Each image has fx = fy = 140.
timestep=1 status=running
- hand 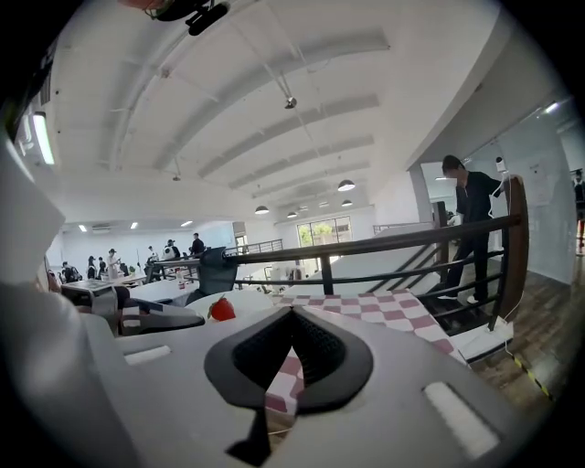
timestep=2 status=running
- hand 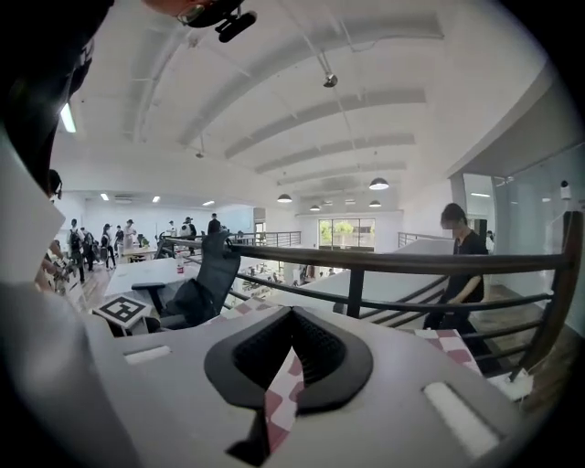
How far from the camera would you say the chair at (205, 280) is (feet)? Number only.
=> 2.8
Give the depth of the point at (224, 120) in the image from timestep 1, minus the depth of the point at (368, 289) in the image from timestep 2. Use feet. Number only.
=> 1.6
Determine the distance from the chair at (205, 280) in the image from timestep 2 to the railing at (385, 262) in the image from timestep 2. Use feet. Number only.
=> 3.5
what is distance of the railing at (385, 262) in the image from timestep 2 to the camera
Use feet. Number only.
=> 1.6
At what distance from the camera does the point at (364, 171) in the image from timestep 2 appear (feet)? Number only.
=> 13.2
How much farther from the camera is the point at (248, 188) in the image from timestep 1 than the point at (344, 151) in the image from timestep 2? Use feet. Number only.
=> 5.3
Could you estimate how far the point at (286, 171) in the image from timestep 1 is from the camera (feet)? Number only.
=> 14.5
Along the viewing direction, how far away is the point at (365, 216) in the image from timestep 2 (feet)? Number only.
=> 16.9
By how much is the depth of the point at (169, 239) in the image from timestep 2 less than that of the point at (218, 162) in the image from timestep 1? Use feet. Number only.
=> 4.4
